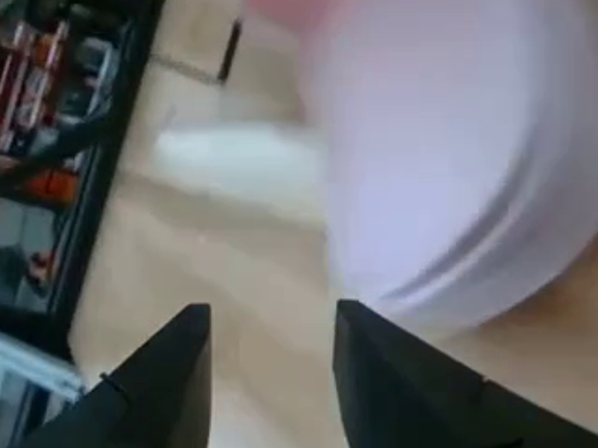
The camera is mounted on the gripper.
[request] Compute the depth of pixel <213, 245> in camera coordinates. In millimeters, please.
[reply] Looks like 294 mm.
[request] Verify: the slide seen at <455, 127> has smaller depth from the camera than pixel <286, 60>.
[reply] Yes
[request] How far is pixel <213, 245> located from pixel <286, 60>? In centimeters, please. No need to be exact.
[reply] It's about 9 cm.
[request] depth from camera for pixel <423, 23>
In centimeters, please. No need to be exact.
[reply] Somewhere near 15 cm.
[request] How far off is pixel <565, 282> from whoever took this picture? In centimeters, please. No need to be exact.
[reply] It's roughly 13 cm from the lens.
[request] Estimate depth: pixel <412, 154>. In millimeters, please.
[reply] About 142 mm.
